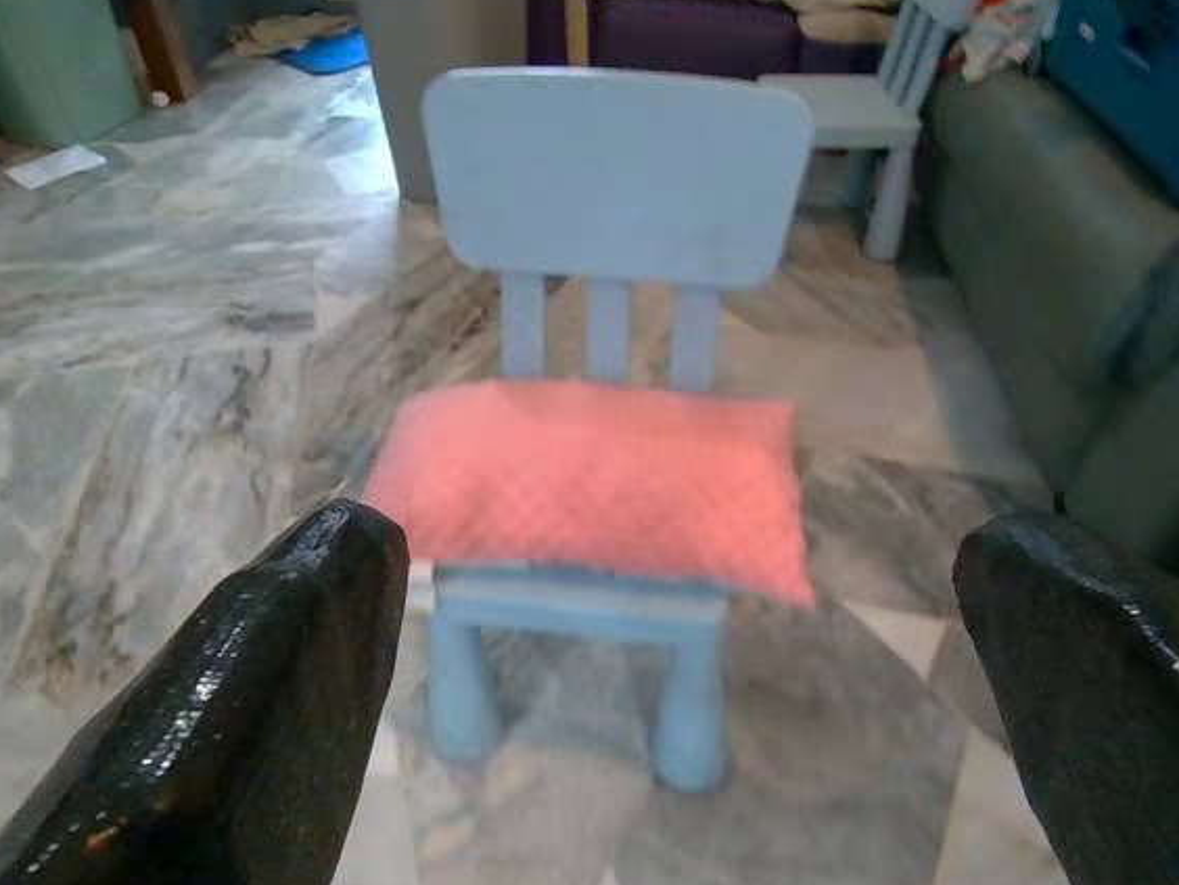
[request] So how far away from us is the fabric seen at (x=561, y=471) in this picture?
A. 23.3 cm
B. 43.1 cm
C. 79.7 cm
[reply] C.
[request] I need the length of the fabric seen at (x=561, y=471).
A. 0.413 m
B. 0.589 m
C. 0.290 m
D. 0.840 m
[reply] A.
